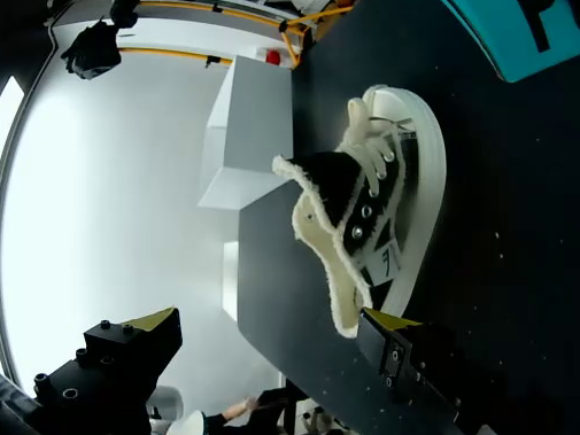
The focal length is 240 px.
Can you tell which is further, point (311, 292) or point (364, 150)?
point (311, 292)

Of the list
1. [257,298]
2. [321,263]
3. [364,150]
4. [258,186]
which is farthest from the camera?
[257,298]

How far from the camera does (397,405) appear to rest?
189mm

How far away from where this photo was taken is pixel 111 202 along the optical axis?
1.252m

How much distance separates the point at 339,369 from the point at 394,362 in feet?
0.901

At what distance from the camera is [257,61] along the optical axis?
47.8 centimetres

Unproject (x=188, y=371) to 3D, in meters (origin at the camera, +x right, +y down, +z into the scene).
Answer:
(-0.693, 1.081, 1.348)

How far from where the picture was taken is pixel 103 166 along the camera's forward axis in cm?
123.9

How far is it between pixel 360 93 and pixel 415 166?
18.0 cm

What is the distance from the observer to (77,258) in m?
1.096

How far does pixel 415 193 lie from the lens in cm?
18.8

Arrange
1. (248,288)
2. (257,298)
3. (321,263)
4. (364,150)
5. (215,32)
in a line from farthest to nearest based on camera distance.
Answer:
1. (215,32)
2. (248,288)
3. (257,298)
4. (321,263)
5. (364,150)

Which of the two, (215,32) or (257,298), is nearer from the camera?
(257,298)

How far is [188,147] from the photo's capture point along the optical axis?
4.993ft

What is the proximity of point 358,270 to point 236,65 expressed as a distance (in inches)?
19.26

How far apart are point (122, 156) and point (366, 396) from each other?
1.739 m

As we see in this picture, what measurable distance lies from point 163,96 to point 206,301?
151.2 centimetres

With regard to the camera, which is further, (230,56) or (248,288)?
(230,56)

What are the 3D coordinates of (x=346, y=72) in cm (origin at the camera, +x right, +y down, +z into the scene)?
(9.4, -23.3, 33.4)

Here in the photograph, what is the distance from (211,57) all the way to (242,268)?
1.231 metres

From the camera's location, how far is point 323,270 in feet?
1.182

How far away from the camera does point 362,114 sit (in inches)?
7.49

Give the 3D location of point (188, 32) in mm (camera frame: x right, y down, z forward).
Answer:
(-824, -1618, 1510)
